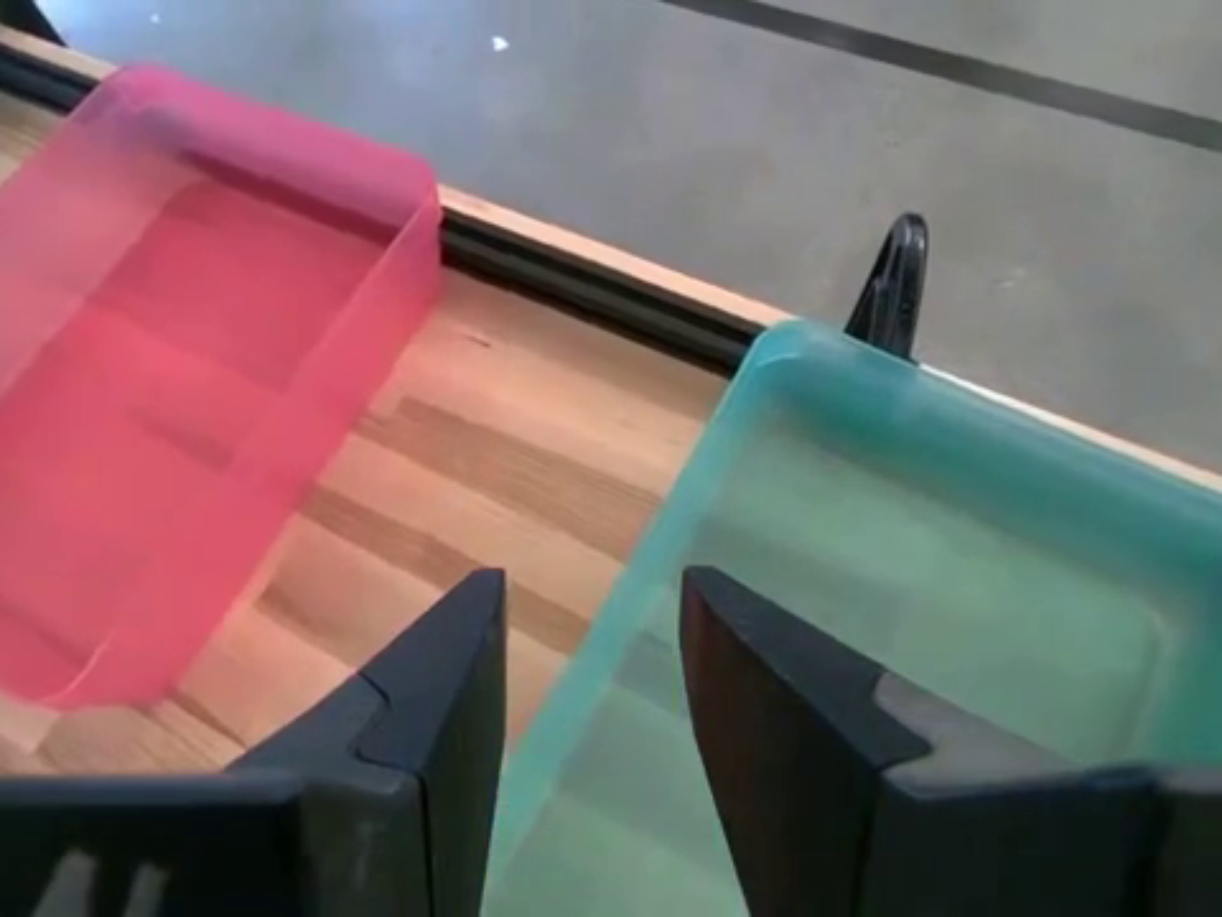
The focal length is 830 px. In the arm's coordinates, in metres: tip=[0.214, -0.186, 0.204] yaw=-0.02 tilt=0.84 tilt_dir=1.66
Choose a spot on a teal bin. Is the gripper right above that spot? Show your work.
Teal bin: pixel (1088, 597)
Where the gripper would land: (625, 785)
Error right in the image ≈ 0.180 m
Error up in the image ≈ 0.065 m
Image right, in the arm's axes = (cos(yaw), sin(yaw)) = (cos(-0.02), sin(-0.02)) = (1.000, -0.020)
Image up, in the arm's axes = (-sin(yaw), cos(yaw)) = (0.020, 1.000)
Move = error right * image right + error up * image up = 0.180 * (1.000, -0.020) + 0.065 * (0.020, 1.000) = (0.181, 0.061) m
Goal = tip + move = (0.214, -0.186) + (0.181, 0.061) = (0.395, -0.125) m
Distance to move = sqrt(0.181^2 + 0.061^2) = 0.191 m
Lined up (within 0.02 m)? 0.191 >= 0.02, so no
